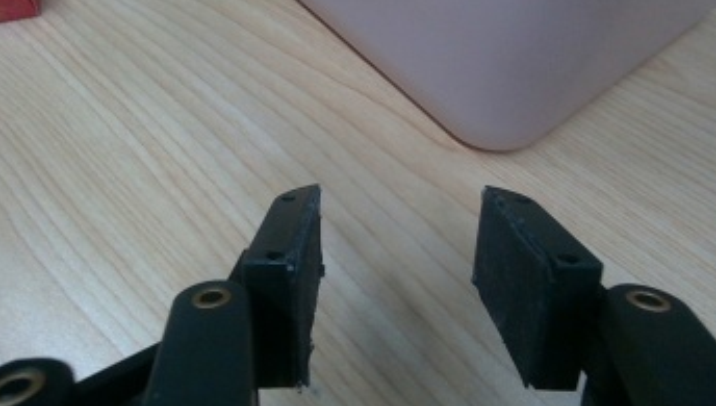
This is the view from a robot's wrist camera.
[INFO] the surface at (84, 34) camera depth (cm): 18.4
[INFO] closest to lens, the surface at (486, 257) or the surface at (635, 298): surface at (635, 298)
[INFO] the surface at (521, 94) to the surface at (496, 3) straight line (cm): 2.9
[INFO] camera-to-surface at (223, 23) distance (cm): 18.9
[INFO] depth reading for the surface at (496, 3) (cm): 11.3
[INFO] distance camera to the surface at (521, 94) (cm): 13.1
